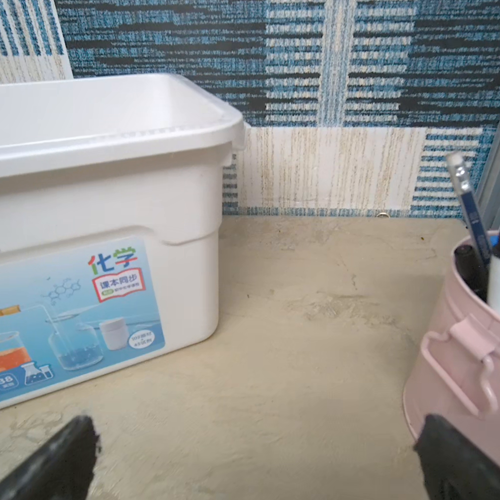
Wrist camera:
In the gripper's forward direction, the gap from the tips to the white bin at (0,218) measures 9 centimetres.
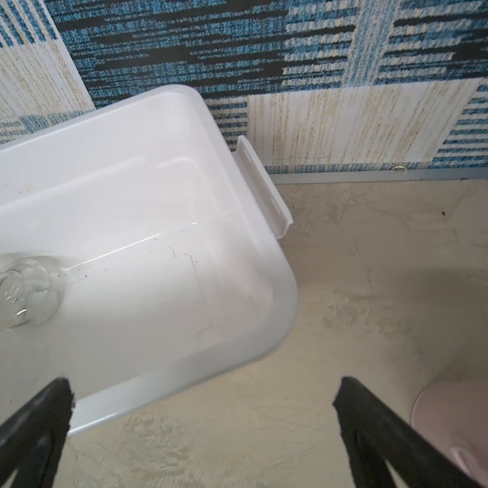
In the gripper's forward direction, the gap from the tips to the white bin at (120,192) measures 25 centimetres.
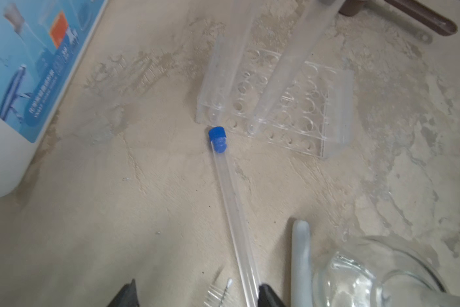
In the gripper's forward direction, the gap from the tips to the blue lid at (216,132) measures 14 centimetres.
